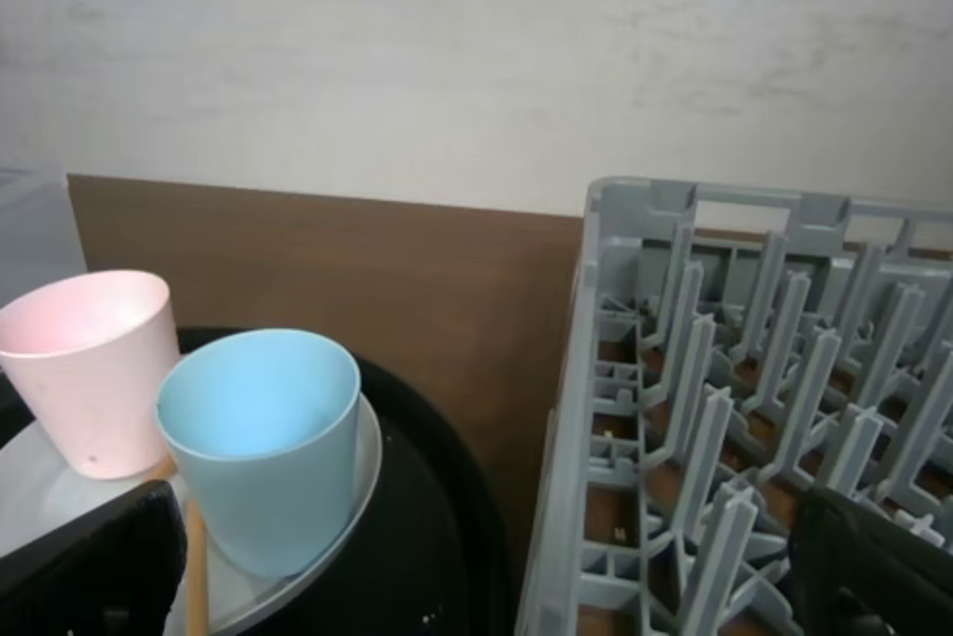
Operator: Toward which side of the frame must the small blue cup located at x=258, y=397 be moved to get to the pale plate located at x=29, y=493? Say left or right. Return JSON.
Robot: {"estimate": "left"}
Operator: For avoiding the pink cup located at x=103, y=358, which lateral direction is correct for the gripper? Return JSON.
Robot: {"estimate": "right"}
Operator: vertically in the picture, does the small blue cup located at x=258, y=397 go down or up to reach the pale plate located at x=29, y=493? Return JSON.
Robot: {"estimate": "down"}
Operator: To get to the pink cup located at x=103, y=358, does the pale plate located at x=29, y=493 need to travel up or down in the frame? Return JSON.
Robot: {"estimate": "up"}
